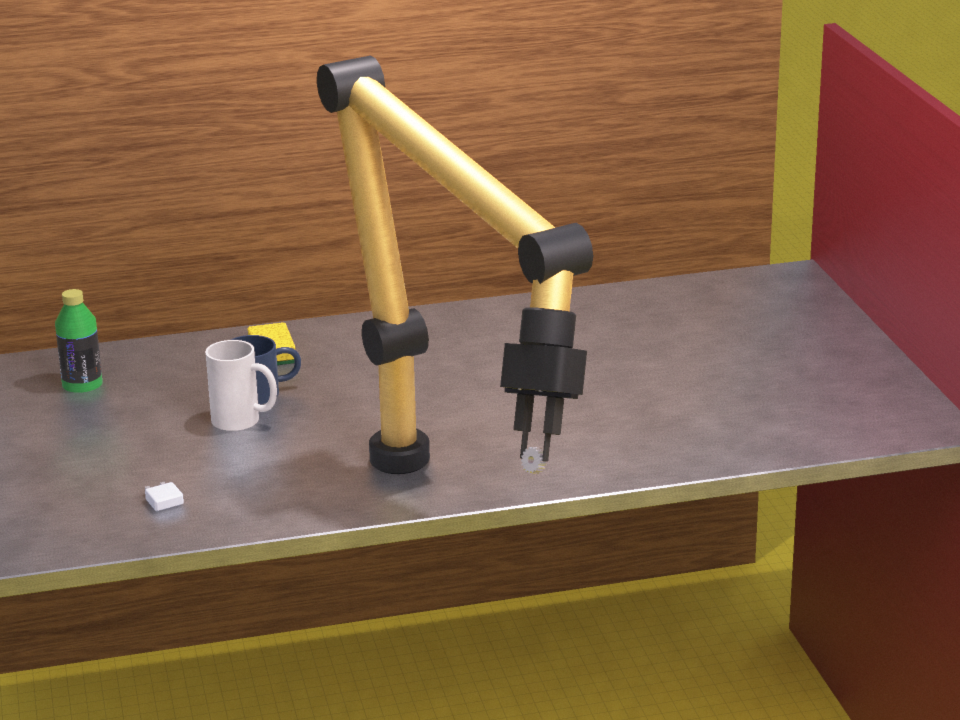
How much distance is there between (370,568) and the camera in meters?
3.892

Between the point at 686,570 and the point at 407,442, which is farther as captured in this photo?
the point at 686,570

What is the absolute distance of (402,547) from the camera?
3.889 m

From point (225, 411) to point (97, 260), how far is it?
0.604 meters

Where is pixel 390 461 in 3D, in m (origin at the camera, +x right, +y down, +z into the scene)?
(-0.123, 0.140, 2.898)

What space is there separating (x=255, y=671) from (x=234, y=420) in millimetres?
906

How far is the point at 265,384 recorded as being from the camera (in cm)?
309.6

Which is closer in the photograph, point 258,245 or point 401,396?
point 401,396

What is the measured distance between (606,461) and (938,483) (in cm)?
56.1

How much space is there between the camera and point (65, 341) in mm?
3114

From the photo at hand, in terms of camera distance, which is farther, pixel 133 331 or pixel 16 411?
pixel 133 331

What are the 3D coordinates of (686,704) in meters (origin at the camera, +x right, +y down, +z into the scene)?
(0.362, 0.604, 3.682)

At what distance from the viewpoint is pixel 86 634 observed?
3.808 metres

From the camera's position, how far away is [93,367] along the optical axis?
10.312 feet

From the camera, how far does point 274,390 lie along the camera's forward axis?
118.51 inches

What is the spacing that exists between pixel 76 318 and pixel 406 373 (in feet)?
1.833

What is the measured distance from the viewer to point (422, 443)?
291.5cm

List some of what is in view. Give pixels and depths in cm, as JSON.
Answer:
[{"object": "charger", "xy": [163, 496], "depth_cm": 283.0}, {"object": "gear", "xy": [533, 460], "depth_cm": 259.2}]
